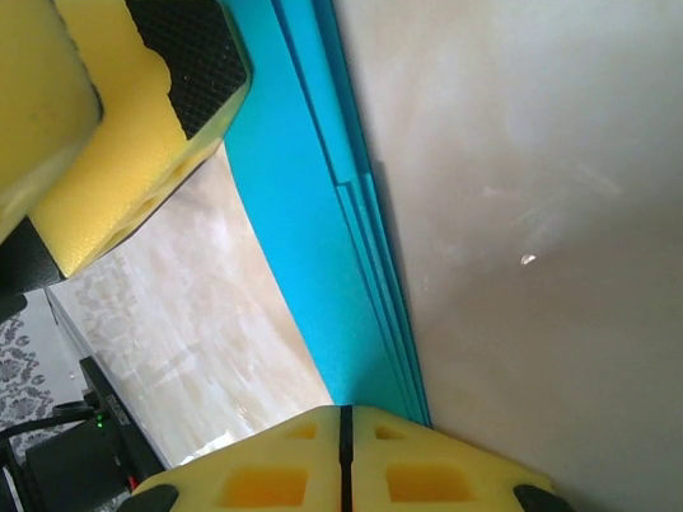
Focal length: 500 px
Which is at less depth: pixel (190, 106) or pixel (157, 252)? Answer in a sentence.
I'd say pixel (190, 106).
Give the depth of the turquoise paper at (321, 225) relative to the camera. Tell me briefly.
Depth: 8.5 centimetres.
Give me the depth of pixel (274, 305). Tell me briefly.
About 11.4 centimetres.
dist pixel (274, 305) to the turquoise paper at (321, 225)? Answer in a sentence.
I'd say 3.5 centimetres.
depth of pixel (433, 433)
Answer in a sentence.
The camera is 7.8 centimetres from pixel (433, 433).
What's the depth to pixel (151, 88)? Tell me briefly.
Around 8.1 centimetres.
